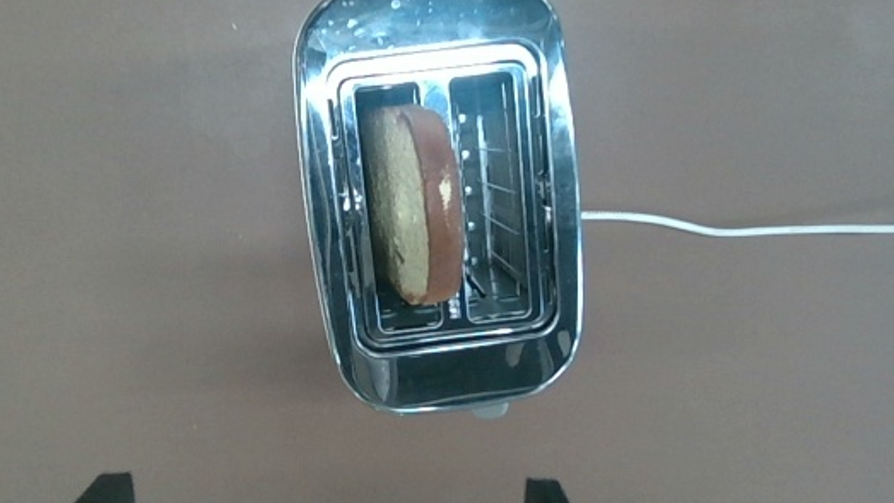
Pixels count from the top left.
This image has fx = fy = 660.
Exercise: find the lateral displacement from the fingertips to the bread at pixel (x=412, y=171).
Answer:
Right by 1.1 in.
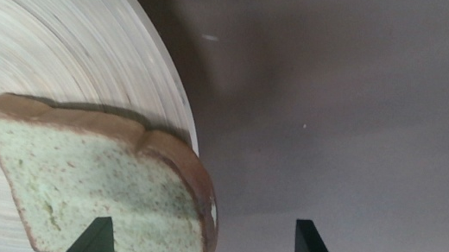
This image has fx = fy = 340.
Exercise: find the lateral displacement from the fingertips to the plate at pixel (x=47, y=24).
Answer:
Left by 3.2 in.
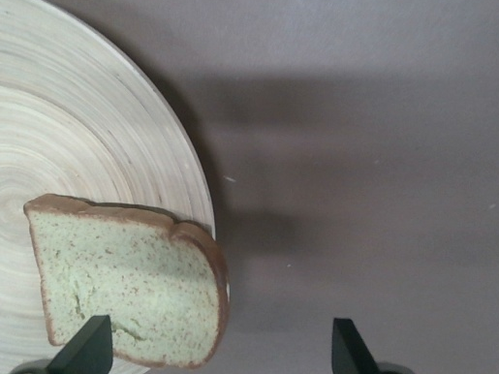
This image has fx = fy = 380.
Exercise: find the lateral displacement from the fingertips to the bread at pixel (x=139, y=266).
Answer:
Left by 2.3 in.
